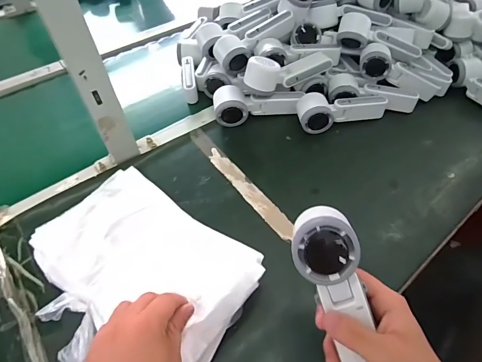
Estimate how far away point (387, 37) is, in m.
0.654
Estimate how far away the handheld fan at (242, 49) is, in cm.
67.1
